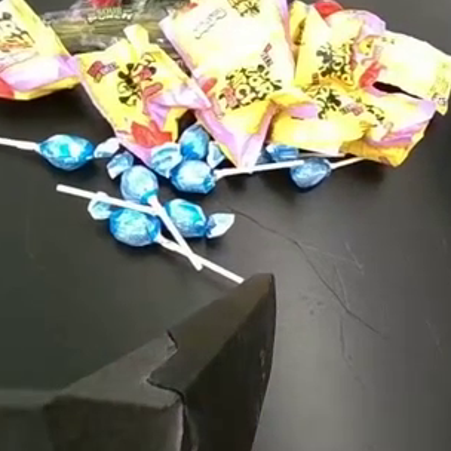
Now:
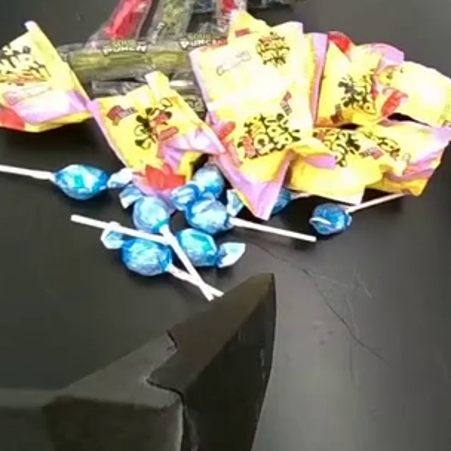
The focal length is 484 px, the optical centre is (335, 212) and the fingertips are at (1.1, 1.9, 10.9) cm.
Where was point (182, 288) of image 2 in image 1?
[171, 259]
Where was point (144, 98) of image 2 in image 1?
[125, 53]
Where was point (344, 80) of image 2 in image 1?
[323, 49]
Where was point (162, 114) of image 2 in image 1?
[146, 70]
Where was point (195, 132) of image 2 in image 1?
[180, 88]
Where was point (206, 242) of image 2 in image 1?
[195, 212]
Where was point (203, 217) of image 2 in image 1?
[190, 183]
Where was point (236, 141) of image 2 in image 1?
[218, 93]
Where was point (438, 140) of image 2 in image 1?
[424, 111]
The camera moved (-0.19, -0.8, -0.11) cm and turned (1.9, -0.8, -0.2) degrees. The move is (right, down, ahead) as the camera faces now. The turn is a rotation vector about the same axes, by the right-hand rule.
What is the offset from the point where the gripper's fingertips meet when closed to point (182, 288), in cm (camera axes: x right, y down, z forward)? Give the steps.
In image 1: (171, 259)
Lens distortion: small
Without the rotation = (171, 259) rotated by (-1.9, 0.8, 0.2) degrees = (178, 274)
Parallax in y = 274 - 288 = -14 px
Pixels from centre = 274 - 212 = 62 px
Depth = (focal length × move down - pixels from centre × move ahead) / parallax = (484 × (-0.8) - 62 × (-0.11)) / (-14) = (-387.2 - (-6.82)) / (-14) = -380.38 / (-14) = 27.2 cm
Right of the camera = (x - centre x) × depth / focal length = (182 - 335) × 27.2 / 484 = -8.6 cm
Down from the camera = (y - centre y) × depth / focal length = (288 - 212) × 27.2 / 484 = 4.3 cm
Offset = (right, down, depth) - fingertips = (-8.6, 4.3, 27.2) - (1.1, 1.9, 10.9) = (-9.7, 2.4, 16.3) cm
If I closed now, would that point be between the fingertips? no
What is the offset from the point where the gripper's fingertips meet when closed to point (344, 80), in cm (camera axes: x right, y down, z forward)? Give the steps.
In image 1: (323, 49)
Lens distortion: too large to triangulate
Depth by eye ≈ 33.5 cm
Right of the camera = (x - centre x) × depth / focal length = (344 - 335) × 33.5 / 484 = 0.6 cm
Down from the camera = (y - centre y) × depth / focal length = (80 - 212) × 33.5 / 484 = -9.1 cm
Offset = (right, down, depth) - fingertips = (0.6, -9.1, 33.5) - (1.1, 1.9, 10.9) = (-0.5, -11.0, 22.6) cm
If I closed now, would that point be between the fingertips? no
